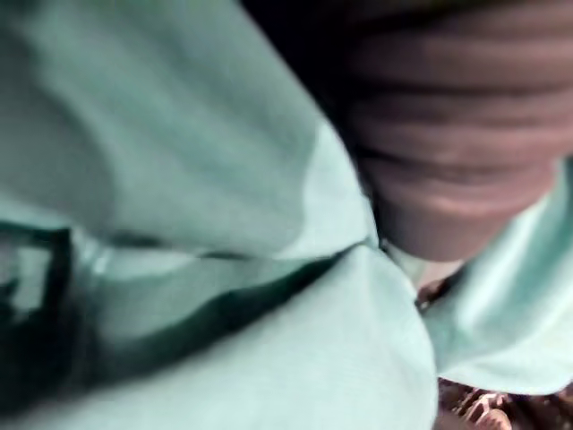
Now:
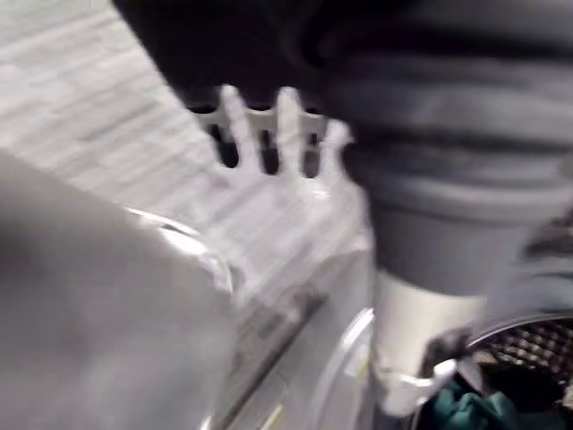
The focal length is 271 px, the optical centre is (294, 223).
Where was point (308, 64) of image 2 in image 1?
on the gripper
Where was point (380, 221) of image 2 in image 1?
on the gripper
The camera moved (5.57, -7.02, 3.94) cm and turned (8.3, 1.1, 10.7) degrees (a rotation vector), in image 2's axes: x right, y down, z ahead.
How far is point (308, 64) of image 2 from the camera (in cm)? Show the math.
In image 1: it moves with the camera, so can't triangulate
Estimated depth ~ 6.0 cm
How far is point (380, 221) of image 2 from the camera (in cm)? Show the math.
In image 1: it moves with the camera, so can't triangulate
Estimated depth ~ 8.3 cm
